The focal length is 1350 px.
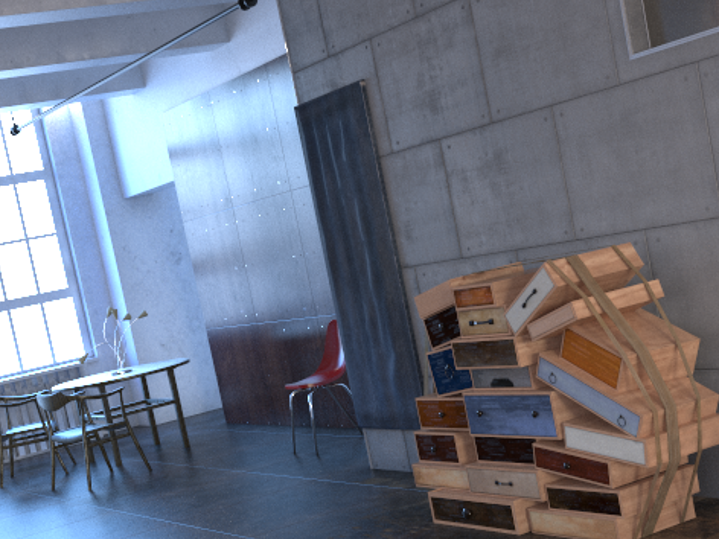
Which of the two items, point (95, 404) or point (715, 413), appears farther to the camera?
point (95, 404)

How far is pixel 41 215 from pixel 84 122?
1.13m

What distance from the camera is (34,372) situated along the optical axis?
14.4 metres

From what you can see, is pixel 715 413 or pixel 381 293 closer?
pixel 715 413

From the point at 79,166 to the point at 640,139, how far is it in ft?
31.1

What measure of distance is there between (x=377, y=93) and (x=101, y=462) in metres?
5.61

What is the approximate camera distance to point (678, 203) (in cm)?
644

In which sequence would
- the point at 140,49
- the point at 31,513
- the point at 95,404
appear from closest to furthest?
the point at 31,513 < the point at 140,49 < the point at 95,404

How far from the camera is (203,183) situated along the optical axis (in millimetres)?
12950

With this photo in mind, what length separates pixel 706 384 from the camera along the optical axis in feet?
21.3

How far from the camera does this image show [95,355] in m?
14.9

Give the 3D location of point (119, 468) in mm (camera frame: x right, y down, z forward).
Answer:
(-2135, 1762, 11805)

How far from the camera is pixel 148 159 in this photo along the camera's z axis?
14.0 m

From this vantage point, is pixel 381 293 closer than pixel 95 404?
Yes

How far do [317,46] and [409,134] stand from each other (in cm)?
109

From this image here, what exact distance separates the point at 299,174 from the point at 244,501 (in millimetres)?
3409

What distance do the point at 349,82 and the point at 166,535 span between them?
305cm

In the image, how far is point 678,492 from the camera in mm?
6161

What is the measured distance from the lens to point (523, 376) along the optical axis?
6503 millimetres

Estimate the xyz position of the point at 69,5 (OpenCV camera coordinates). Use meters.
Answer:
(-1.96, -1.77, 9.20)

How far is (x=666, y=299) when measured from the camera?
6610 millimetres

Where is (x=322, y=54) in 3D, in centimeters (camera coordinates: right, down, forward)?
(-25, -137, 882)

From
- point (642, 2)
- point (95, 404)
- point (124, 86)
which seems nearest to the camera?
point (642, 2)
